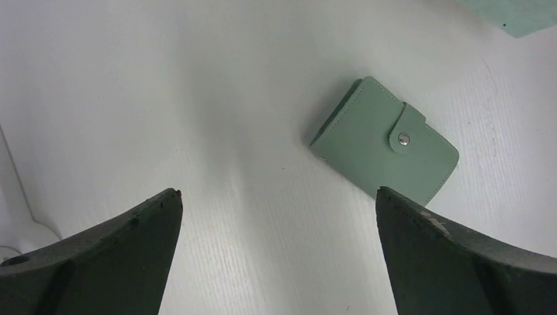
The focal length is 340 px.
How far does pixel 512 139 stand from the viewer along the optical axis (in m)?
0.298

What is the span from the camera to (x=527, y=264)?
0.218ft

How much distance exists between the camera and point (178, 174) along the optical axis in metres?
0.274

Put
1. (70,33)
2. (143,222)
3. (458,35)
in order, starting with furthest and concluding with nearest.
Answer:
(458,35), (70,33), (143,222)

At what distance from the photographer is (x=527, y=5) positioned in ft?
0.669

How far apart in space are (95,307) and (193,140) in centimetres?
20.1

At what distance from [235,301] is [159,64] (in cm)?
20.5

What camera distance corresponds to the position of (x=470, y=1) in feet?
0.745

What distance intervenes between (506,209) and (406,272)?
0.251 meters

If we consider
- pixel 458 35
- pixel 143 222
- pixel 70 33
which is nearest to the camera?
pixel 143 222

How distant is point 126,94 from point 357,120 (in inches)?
7.24

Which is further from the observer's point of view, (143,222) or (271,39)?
(271,39)

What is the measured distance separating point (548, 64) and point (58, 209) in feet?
1.437

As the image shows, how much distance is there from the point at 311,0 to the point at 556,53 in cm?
22.7

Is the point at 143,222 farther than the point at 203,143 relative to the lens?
No

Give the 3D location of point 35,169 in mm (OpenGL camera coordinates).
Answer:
(-192, -9, -264)

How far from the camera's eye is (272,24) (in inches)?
10.77

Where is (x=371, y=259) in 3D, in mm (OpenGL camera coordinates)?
(82, -89, -293)

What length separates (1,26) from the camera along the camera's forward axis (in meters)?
0.256

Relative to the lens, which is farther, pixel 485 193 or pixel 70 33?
pixel 485 193

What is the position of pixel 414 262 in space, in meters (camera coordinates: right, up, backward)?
(0.043, -0.033, -0.105)

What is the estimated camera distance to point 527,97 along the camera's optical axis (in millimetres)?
296

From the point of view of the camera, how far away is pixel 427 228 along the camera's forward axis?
96 mm
